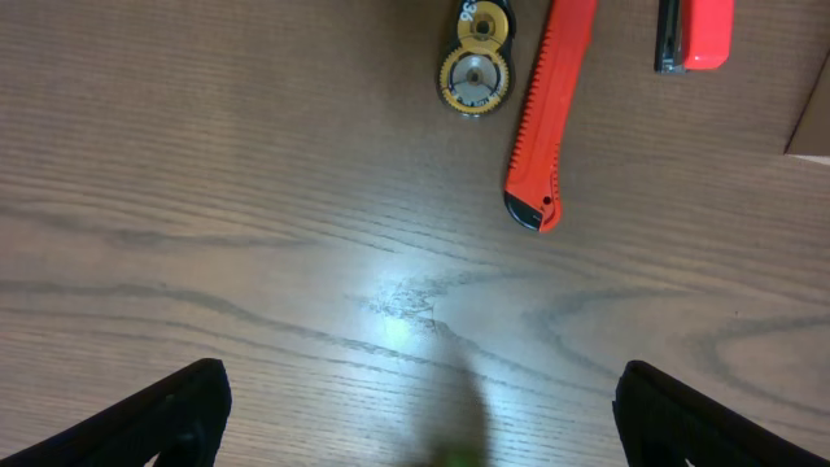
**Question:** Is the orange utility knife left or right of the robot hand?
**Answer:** Right.

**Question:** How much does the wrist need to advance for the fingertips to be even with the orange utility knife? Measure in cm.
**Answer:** ~17.1 cm.

